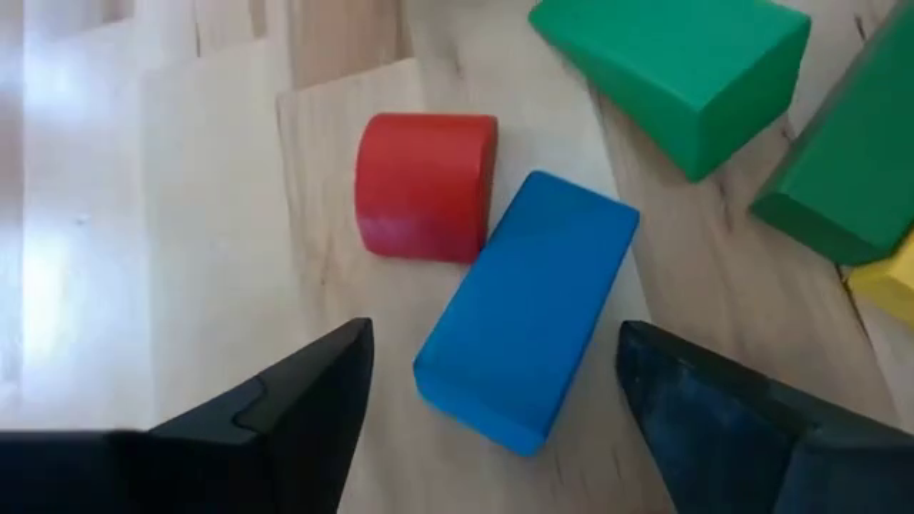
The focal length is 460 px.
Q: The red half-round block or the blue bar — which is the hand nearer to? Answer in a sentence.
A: My pick is the blue bar.
